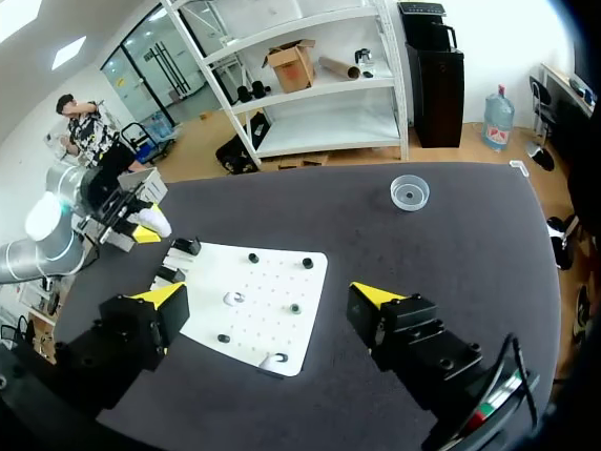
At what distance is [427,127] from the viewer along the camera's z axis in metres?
1.25

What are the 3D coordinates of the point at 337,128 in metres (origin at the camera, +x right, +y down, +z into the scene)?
(0.293, -0.715, 1.540)

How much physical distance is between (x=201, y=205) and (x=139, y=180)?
33.2 centimetres

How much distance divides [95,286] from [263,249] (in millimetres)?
518

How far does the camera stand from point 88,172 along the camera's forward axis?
0.735 ft

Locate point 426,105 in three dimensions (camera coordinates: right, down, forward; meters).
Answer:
(0.840, -0.743, 1.117)

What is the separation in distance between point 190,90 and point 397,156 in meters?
3.47

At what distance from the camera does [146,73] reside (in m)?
2.45

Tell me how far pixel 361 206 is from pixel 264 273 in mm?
171

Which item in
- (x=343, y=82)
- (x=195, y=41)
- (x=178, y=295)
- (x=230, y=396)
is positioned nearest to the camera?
(x=178, y=295)

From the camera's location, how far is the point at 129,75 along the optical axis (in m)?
2.37

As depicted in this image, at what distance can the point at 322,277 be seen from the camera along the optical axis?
271 millimetres

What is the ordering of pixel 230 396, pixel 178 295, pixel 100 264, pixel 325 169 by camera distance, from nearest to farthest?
1. pixel 178 295
2. pixel 230 396
3. pixel 325 169
4. pixel 100 264

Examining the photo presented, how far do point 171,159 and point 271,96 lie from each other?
6.992 ft

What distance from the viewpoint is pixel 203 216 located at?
421 millimetres

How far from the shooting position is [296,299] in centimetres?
26.2

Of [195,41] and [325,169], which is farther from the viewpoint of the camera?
[195,41]

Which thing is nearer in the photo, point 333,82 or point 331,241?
point 331,241

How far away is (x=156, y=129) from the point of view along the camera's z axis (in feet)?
9.00

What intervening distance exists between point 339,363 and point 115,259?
57.9 centimetres

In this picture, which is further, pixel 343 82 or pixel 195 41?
pixel 195 41

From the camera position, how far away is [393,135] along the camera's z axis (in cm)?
131.7

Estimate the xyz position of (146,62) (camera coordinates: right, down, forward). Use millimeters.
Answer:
(-2509, -2728, 2281)
